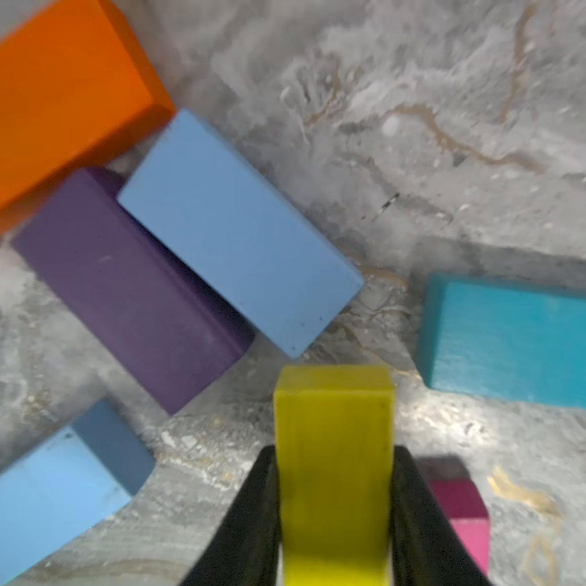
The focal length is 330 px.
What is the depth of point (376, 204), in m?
0.10
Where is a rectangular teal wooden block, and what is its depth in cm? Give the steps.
Pixel: (512, 339)
Edges: (527, 400), (543, 286)
Span in pixels = √((543 - 527)² + (400 - 286)²) = 115 px
Real span ≈ 3.0 cm
Distance from the camera = focal length · real span / span in pixels = 330 · 3.0 / 115 = 8.6 cm
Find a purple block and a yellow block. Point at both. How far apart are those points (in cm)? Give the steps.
Purple block: pixel (158, 316), depth ≈ 8.7 cm
Yellow block: pixel (332, 401), depth ≈ 7.6 cm
Gap in the image plane ≈ 4.9 cm
Depth gap = 8.7 - 7.6 = 1.1 cm
Distance = √(gap in the image plane² + depth gap²) = √(4.9² + 1.1²) = 5.0 cm
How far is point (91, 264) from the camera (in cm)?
8.5
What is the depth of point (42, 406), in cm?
10.9
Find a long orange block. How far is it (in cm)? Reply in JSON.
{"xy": [63, 97], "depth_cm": 7.8}
